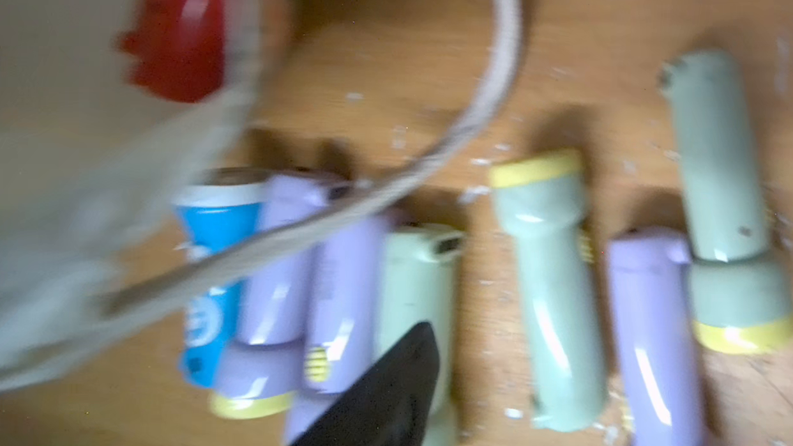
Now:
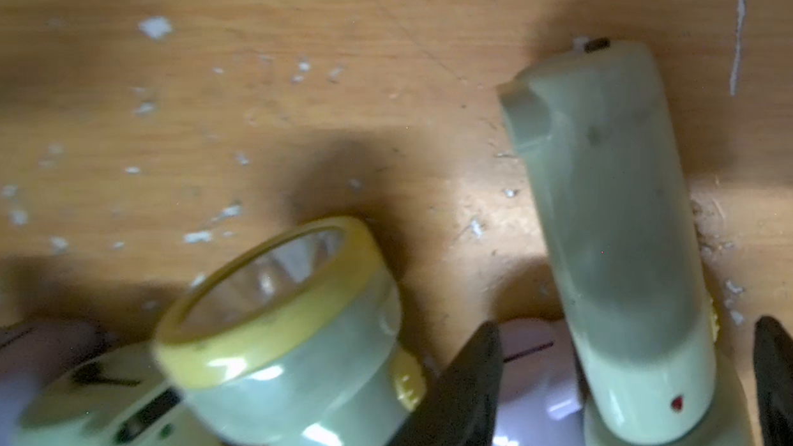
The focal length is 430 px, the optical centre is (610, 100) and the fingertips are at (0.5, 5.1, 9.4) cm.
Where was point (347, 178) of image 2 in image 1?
[566, 131]
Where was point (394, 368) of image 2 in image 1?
[582, 230]
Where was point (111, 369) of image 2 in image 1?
[424, 225]
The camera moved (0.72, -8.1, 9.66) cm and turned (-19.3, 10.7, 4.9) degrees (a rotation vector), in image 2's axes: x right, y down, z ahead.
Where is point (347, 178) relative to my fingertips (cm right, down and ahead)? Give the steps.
Match in image 1: (566, 131)
Lens distortion: small
With the camera's turn undone = (566, 131) rotated by (19.3, -10.7, -4.9) degrees = (475, -11)
Disparity in y = -11 - 178 = -189 px
Pixels from centre = -11 - 100 = -111 px
Depth = (focal length * move down - pixels from centre * move ahead) / disparity = (430 * (-8.1) - (-111) * 9.66) / (-189) = (-3483 - (-1072.26)) / (-189) = -2410.74 / (-189) = 12.8 cm
Right of the camera = (x - centre x) * depth / focal length = (347 - 610) * 12.8 / 430 = -7.8 cm
Down from the camera = (y - centre y) * depth / focal length = (178 - 100) * 12.8 / 430 = 2.3 cm
From the fingertips = (right, down, depth) - fingertips = (-7.8, 2.3, 12.8) - (0.5, 5.1, 9.4) = (-8.3, -2.8, 3.4) cm
If I closed now, would that point be between the fingertips? no
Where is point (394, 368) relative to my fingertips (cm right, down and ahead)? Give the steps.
Match in image 1: (582, 230)
Lens distortion: small
With the camera's turn undone = (582, 230) rotated by (19.3, -10.7, -4.9) degrees = (507, 88)
Disparity in y = 88 - 368 = -280 px
Pixels from centre = 88 - 100 = -12 px
Depth = (focal length * move down - pixels from centre * move ahead) / disparity = (430 * (-8.1) - (-12) * 9.66) / (-280) = (-3483 - (-115.92)) / (-280) = -3367.08 / (-280) = 12.0 cm
Right of the camera ~ -6.1 cm
Down from the camera ~ 7.0 cm
From the fingertips = (right, down, depth) - fingertips = (-6.1, 7.0, 12.0) - (0.5, 5.1, 9.4) = (-6.6, 1.9, 2.6) cm
If I closed now, would that point be between the fingertips? no
